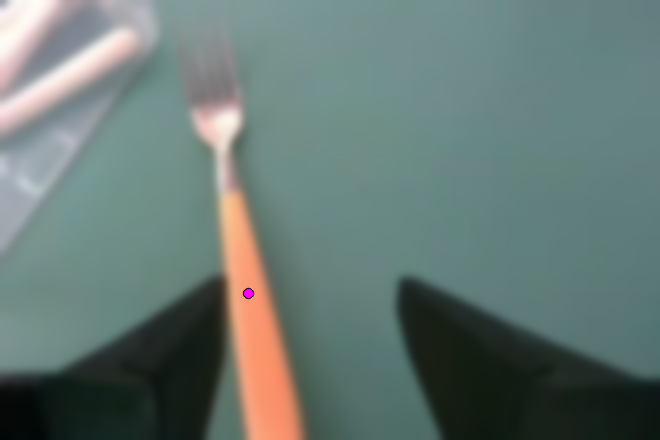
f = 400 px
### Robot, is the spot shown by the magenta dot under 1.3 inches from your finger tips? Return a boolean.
False

